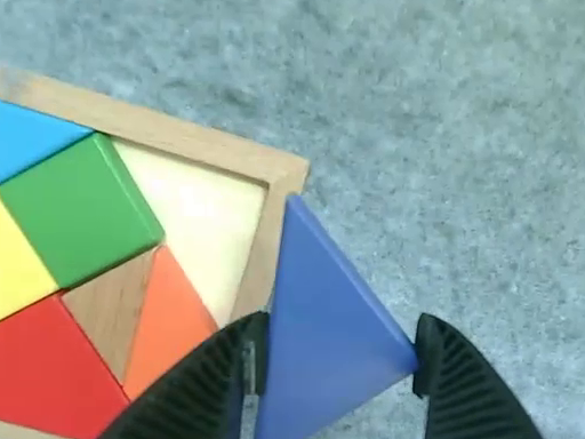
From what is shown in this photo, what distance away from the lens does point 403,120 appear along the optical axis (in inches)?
6.23

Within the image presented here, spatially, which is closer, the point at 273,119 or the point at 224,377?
the point at 224,377

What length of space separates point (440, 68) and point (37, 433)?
174mm

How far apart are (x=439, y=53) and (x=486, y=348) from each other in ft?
0.32

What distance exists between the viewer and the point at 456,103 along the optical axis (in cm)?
15.7

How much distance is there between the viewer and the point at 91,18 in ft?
0.51

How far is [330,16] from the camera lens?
0.15 meters

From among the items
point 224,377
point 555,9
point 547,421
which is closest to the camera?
point 224,377

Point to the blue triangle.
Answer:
(318, 300)

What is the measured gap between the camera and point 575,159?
15.9 cm

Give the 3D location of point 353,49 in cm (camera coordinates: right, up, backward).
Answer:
(1.8, 5.1, -15.5)

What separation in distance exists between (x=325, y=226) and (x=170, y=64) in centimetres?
6.7

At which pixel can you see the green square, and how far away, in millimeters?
(78, 204), 156 millimeters

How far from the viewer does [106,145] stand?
0.506ft

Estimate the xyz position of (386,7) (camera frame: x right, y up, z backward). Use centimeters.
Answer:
(2.8, 6.2, -15.2)

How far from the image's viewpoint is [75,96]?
15.1 centimetres

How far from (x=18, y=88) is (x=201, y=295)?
0.08 m

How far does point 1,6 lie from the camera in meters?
0.15

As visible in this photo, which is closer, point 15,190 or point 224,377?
point 224,377

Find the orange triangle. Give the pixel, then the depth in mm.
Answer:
[170, 318], 163 mm

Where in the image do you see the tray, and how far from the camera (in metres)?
(175, 141), 0.153 metres
